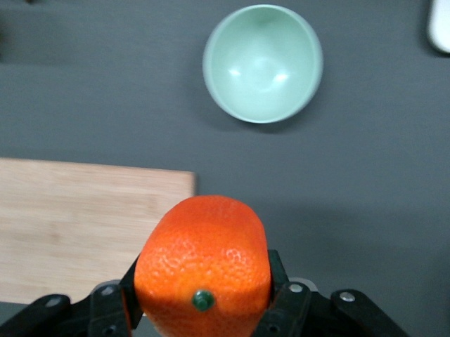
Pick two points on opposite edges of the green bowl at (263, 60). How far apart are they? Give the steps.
Real span ≈ 14.1 cm
Edge pixels: (202, 63), (322, 63)
Span in the image = 322 - 202 = 120 px
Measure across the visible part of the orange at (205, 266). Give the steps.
Real span ≈ 5.7 cm
Edge pixels: (136, 266), (268, 266)
Span in the image = 268 - 136 = 132 px
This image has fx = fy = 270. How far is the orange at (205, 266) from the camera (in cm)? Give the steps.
Depth = focal length × real span / span in the image = 270 × 5.7 / 132 = 11.7 cm
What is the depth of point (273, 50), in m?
0.352
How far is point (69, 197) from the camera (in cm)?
40.7
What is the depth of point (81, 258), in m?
0.423
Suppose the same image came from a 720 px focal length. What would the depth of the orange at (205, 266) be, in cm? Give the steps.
Depth = focal length × real span / span in the image = 720 × 5.7 / 132 = 31.1 cm
